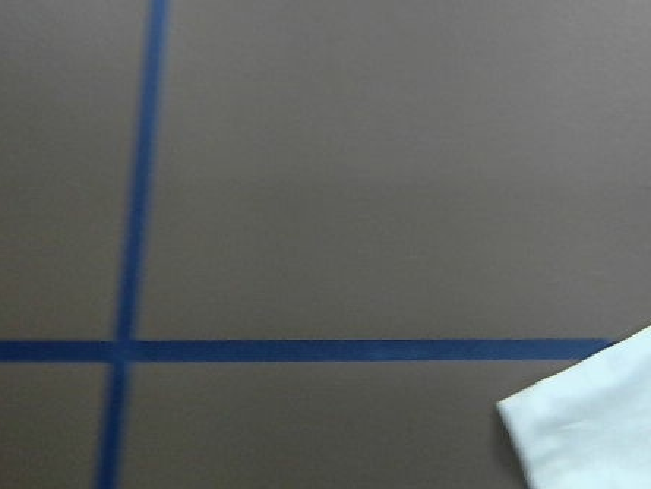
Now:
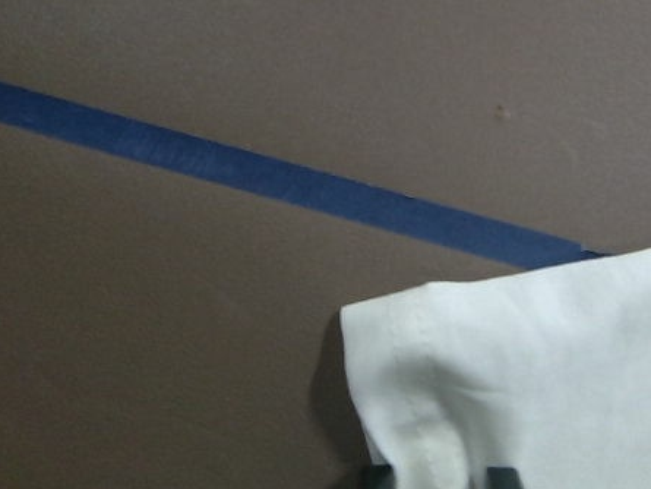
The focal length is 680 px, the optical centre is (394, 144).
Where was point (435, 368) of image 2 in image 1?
[554, 422]
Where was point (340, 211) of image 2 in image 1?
[484, 354]
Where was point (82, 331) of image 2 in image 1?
[380, 450]
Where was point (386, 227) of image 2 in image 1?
[509, 356]
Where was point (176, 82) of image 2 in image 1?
[381, 309]
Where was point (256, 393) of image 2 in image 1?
[472, 455]
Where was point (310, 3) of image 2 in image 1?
[435, 244]
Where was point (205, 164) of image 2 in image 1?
[410, 349]
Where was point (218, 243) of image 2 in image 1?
[430, 388]
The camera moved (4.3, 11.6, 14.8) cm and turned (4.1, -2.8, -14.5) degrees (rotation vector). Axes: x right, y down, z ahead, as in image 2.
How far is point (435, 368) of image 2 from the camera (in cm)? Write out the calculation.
Match in image 1: (554, 422)
Lens distortion: small
Without the rotation = (554, 422) rotated by (-4.1, 2.8, 14.5) degrees = (511, 521)
Shift in y = 521 - 368 = 153 px
Pixels from centre = 521 - 144 = 377 px
Depth = (focal length × move down - pixels from centre × move ahead) / shift = (680 × 11.6 - 377 × 14.8) / 153 = (7888 - 5579.6) / 153 = 2308.4 / 153 = 15.1 cm
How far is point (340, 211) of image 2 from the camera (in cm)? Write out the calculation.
Match in image 1: (484, 354)
Lens distortion: small
Without the rotation = (484, 354) rotated by (-4.1, 2.8, 14.5) degrees = (457, 430)
Shift in y = 430 - 211 = 219 px
Pixels from centre = 430 - 144 = 286 px
Depth = (focal length × move down - pixels from centre × move ahead) / shift = (680 × 11.6 - 286 × 14.8) / 219 = (7888 - 4232.8) / 219 = 3655.2 / 219 = 16.7 cm
